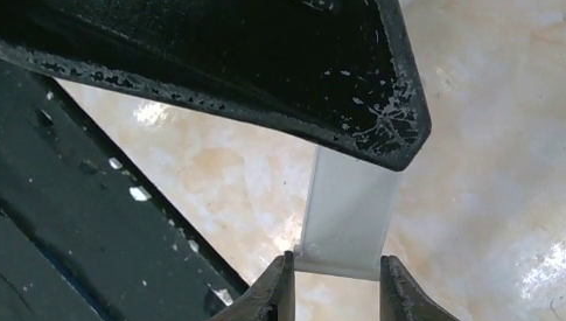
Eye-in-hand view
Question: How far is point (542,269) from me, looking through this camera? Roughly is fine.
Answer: 7in

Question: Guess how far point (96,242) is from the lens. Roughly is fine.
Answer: 10in

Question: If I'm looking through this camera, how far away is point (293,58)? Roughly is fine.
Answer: 4in

